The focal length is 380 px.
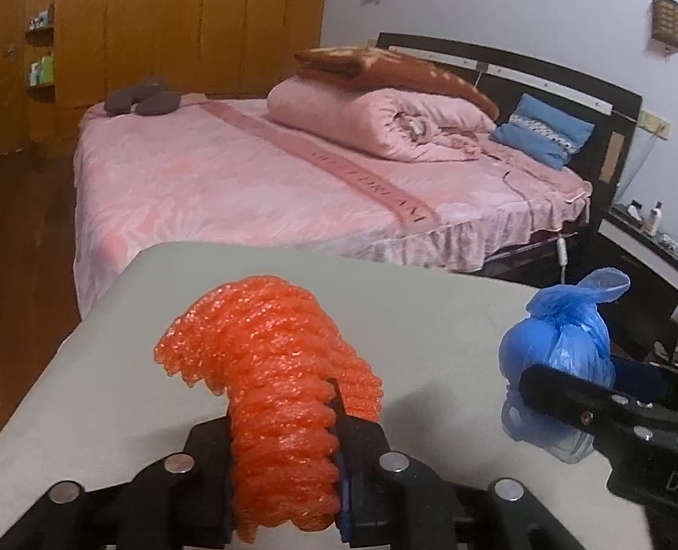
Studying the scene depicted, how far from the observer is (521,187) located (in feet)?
4.11

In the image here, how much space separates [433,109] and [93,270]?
109.0cm

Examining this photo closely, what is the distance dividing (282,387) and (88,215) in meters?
0.73

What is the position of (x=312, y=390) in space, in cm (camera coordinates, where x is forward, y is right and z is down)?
(9.3, -0.6, 2.9)

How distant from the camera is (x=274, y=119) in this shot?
1434 mm

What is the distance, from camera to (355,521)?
65mm

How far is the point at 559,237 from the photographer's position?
52.33 inches

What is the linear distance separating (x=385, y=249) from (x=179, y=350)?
71.6cm

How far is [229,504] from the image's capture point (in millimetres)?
67

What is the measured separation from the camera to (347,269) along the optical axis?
45.0cm

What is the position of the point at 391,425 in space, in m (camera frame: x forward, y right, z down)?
(0.279, 0.043, 0.115)

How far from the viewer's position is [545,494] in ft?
0.77

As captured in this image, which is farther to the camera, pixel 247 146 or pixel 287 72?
pixel 287 72

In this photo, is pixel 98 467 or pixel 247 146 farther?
pixel 247 146

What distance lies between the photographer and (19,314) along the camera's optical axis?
3.166 feet

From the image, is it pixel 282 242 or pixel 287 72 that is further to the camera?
pixel 287 72

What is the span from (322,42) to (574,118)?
94.28 inches

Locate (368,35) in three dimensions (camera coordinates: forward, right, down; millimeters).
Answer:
(2591, 294, -1882)

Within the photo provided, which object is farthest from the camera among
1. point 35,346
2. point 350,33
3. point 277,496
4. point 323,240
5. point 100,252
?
point 350,33

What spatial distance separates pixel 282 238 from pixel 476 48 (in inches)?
80.20

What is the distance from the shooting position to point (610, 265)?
1.30m

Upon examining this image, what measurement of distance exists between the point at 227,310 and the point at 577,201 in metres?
1.73

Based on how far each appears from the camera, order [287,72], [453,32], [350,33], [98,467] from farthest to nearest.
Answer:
[287,72]
[350,33]
[453,32]
[98,467]
